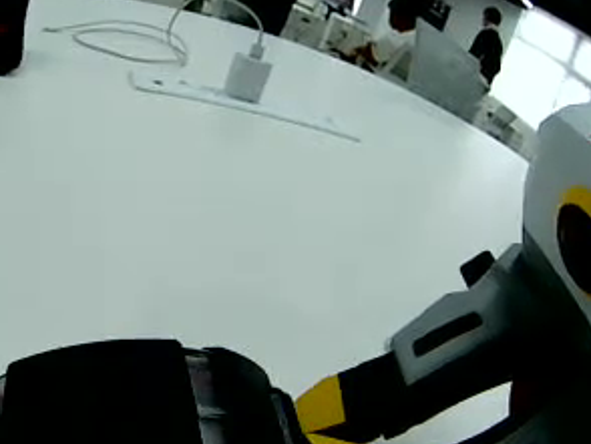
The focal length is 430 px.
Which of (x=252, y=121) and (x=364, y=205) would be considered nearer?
(x=364, y=205)

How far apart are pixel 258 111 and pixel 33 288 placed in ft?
1.161

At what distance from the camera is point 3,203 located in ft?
0.632

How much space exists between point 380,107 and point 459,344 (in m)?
0.752

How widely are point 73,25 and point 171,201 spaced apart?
43.8 centimetres

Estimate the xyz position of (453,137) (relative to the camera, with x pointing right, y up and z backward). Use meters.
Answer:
(0.401, 0.201, -0.992)

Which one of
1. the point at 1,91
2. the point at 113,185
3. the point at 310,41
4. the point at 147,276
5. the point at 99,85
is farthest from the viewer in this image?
the point at 310,41

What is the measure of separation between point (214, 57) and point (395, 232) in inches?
15.98

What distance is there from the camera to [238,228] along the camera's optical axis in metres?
0.274

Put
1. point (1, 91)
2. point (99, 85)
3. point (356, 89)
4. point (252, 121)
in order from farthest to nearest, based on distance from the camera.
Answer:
point (356, 89), point (252, 121), point (99, 85), point (1, 91)

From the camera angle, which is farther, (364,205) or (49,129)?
(364,205)

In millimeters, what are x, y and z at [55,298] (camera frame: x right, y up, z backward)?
(-106, -35, -166)

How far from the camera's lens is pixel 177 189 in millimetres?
279

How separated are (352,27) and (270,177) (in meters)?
3.515

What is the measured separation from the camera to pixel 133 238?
22.2 cm

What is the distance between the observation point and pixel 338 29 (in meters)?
3.444

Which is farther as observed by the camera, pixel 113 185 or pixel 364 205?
pixel 364 205

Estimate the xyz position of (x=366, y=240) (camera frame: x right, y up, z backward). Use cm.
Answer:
(5.9, -1.4, -34.5)

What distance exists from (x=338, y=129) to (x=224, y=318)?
394mm

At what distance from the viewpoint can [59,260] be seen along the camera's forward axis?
18.4 centimetres

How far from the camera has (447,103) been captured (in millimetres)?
1582

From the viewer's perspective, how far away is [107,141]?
29.0 centimetres

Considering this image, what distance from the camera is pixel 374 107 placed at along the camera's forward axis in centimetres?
80.8
